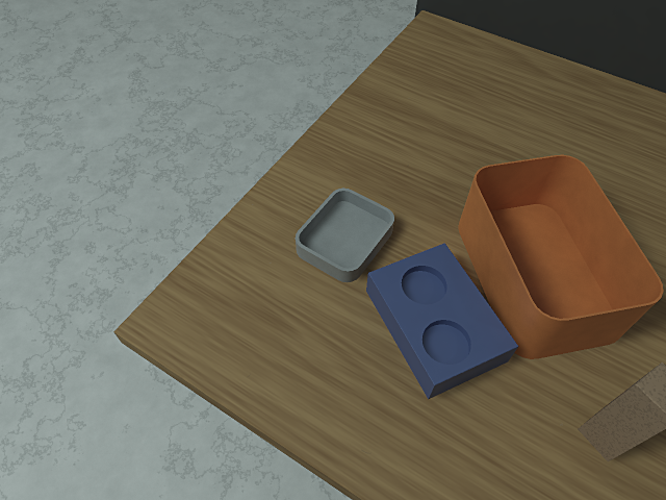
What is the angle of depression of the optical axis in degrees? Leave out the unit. 55
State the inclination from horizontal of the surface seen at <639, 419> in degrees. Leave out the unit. 90
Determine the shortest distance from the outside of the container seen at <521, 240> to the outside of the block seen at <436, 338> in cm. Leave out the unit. 1
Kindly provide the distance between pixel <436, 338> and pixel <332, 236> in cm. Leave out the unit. 17
